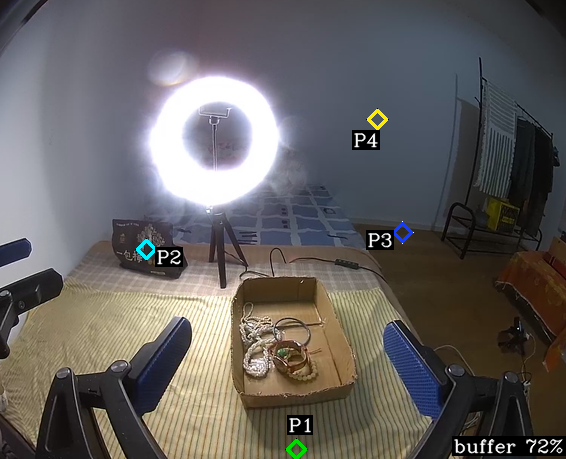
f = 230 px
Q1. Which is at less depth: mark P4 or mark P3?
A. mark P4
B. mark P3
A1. A

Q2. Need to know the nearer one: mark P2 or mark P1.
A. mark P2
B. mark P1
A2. B

